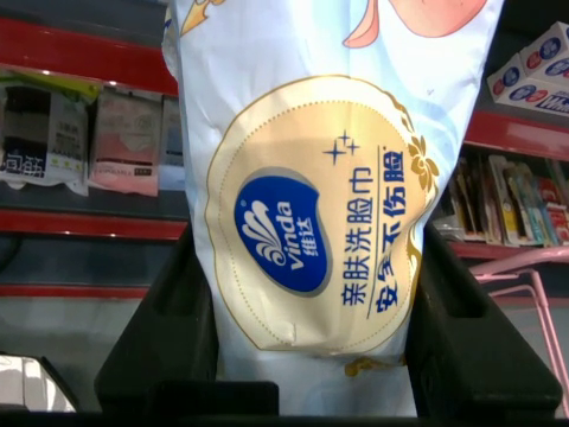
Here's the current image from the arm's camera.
1. distance from camera to the point at x=568, y=141? A rough figure will do. Spell it out.
fifty centimetres
2. distance from camera to the point at x=51, y=154? A rough figure will do. Spell it out.
sixty-two centimetres
3. distance from camera to the point at x=505, y=160? A rough figure will do. Spell it out.
one hundred two centimetres
4. distance from camera to the point at x=81, y=365? A rough figure will do. Spell it out.
ninety-six centimetres
5. distance from camera to the point at x=128, y=298? A rough figure will do. Spell it out.
one hundred three centimetres
6. distance from camera to the point at x=98, y=348? A rough figure will do. Spell it out.
ninety-eight centimetres
